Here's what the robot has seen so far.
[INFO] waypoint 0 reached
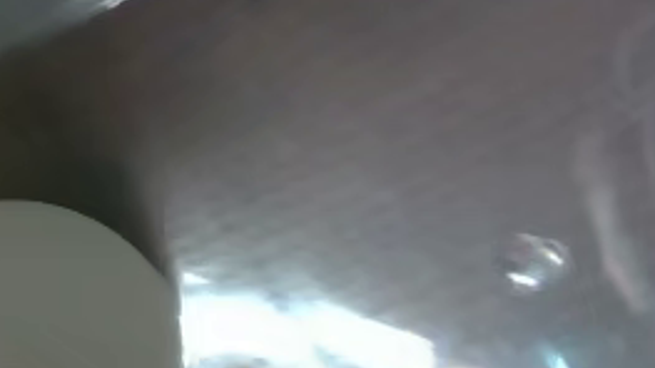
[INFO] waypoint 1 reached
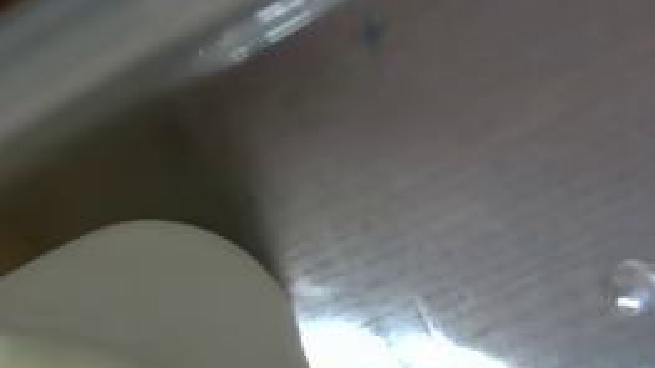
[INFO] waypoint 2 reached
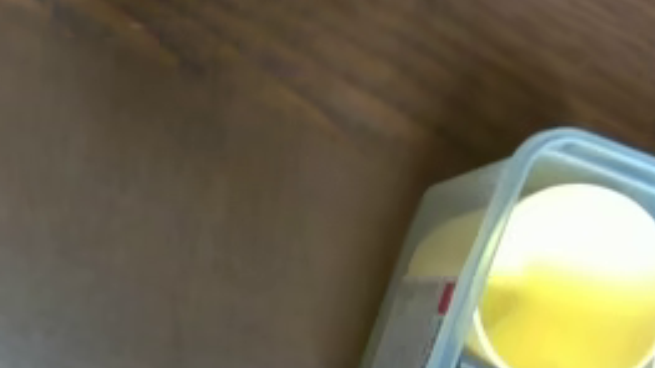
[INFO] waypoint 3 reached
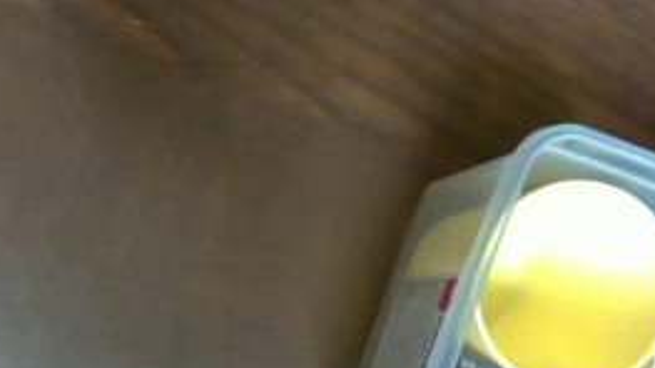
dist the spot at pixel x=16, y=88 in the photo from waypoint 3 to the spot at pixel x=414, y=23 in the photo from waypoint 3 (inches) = 7.1
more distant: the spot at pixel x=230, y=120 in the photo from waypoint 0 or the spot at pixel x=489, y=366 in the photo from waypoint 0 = spot at pixel x=489, y=366 in the photo from waypoint 0
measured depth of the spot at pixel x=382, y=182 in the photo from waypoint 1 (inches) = 6.4
